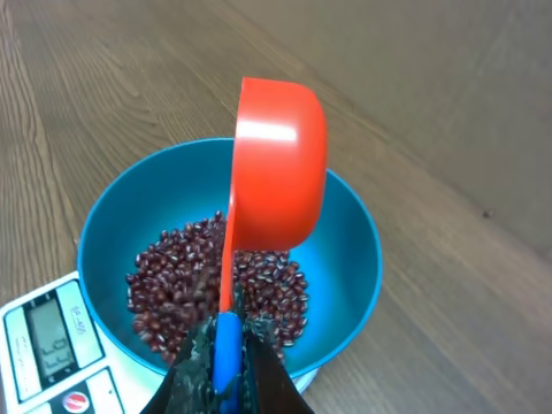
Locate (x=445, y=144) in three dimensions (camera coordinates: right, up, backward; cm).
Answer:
(18.0, 6.7, -41.9)

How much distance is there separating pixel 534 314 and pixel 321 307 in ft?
0.65

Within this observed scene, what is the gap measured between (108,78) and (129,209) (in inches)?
13.14

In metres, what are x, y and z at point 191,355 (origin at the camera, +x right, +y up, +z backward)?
(-0.016, -0.029, -0.070)

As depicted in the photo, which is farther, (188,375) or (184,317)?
(184,317)

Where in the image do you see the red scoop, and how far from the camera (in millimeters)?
[276,162], 109 millimeters

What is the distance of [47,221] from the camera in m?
0.32

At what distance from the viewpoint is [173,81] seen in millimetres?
503

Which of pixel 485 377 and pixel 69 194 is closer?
pixel 485 377

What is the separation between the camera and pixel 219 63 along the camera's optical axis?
21.67 inches

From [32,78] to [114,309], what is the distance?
1.404 feet

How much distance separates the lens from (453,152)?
1.359ft

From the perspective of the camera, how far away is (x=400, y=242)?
361 millimetres

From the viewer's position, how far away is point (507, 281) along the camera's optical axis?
347 millimetres

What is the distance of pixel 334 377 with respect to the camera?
268mm

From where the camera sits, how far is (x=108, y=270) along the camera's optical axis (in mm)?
213

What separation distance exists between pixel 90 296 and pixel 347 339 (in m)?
0.12

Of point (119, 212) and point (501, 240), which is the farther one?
point (501, 240)
